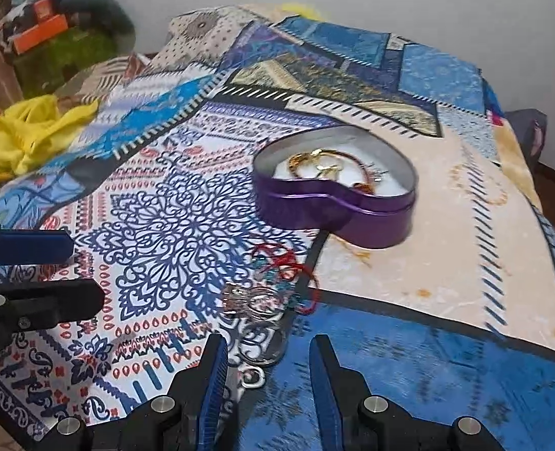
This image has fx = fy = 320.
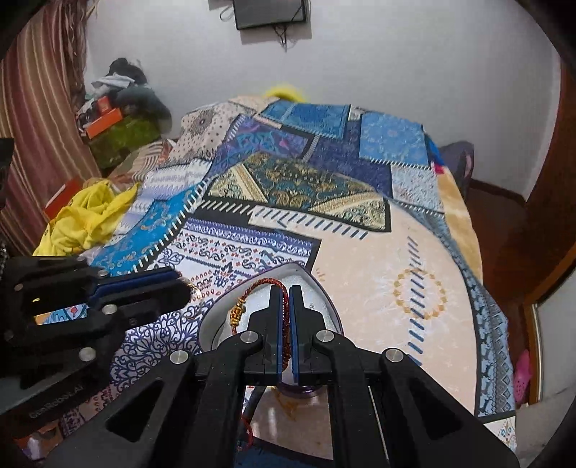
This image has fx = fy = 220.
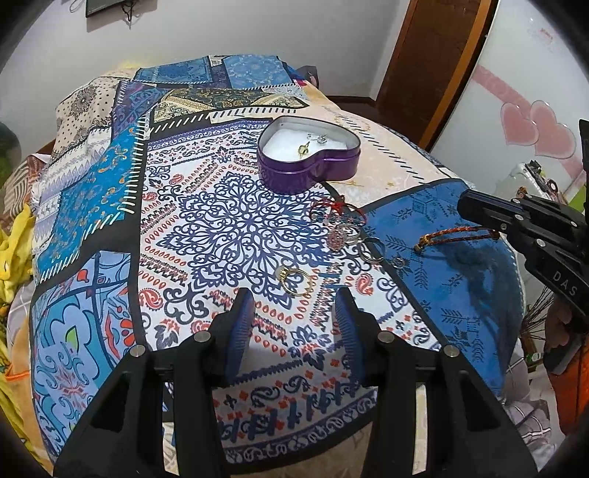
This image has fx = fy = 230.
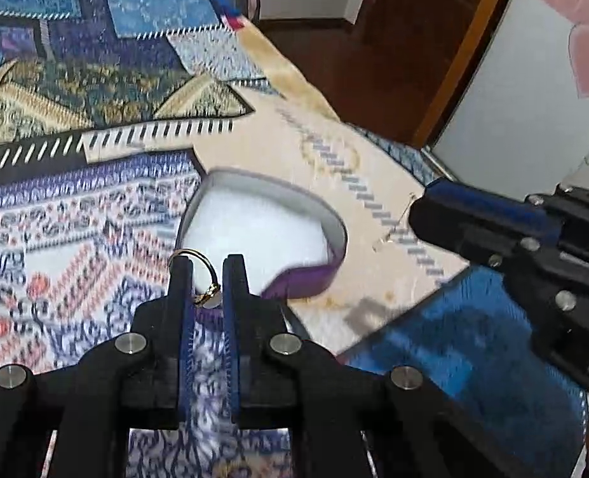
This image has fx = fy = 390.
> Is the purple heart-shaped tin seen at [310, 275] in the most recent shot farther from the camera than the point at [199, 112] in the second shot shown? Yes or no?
No
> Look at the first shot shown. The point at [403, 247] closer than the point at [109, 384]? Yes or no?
No
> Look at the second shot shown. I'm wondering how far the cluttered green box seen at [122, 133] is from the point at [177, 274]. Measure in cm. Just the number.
159.8
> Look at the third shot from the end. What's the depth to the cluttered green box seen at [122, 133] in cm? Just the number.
111.1
